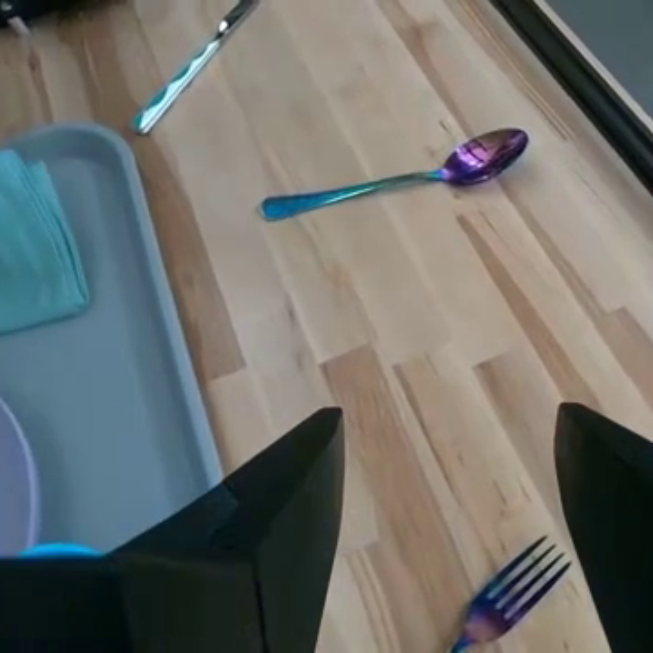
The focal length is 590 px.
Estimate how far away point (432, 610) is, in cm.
32.4
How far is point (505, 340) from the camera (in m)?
0.393
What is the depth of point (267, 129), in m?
0.491
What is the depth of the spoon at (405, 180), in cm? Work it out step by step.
True size ≈ 19.8 cm
Opposite edges: (272, 221), (527, 144)
Apparent size = √((527 − 272)² + (221 − 144)²) = 266 px
Depth = focal length × true size ÷ apparent size = 590 × 19.8 ÷ 266 = 43.9 cm
